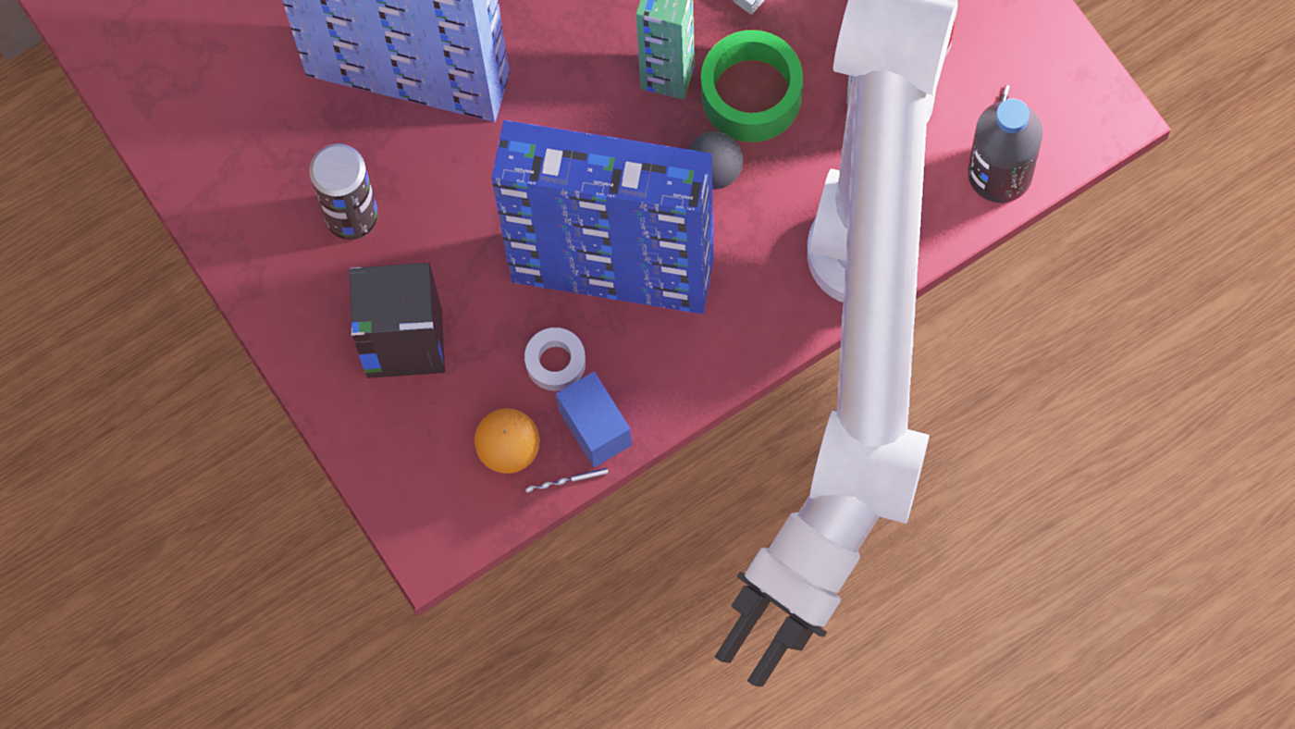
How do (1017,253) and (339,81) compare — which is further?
(1017,253)

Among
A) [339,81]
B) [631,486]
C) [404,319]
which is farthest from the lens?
[631,486]

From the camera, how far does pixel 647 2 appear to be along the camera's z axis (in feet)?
10.462

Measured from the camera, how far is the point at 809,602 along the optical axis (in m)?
2.980

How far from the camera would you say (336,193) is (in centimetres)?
320.0

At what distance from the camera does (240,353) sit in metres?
4.281

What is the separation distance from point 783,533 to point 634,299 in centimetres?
38.9

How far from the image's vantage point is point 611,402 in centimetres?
320.8

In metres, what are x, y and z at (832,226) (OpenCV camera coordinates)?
(0.174, -0.131, 3.180)

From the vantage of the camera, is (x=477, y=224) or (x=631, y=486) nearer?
(x=477, y=224)

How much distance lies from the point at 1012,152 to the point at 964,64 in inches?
7.43

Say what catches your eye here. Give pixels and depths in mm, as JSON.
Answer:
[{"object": "bottle", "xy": [1005, 151], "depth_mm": 3207}, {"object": "box", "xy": [605, 216], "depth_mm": 3070}]

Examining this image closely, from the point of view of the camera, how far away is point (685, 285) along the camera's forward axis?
321.8 cm

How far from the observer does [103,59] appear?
133.44 inches

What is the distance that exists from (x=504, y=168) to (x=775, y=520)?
125.9 centimetres

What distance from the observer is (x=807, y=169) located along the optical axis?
3336 mm

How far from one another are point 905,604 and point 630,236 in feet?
3.868

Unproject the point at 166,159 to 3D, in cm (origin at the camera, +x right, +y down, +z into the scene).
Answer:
(-48.0, -20.4, 335.6)
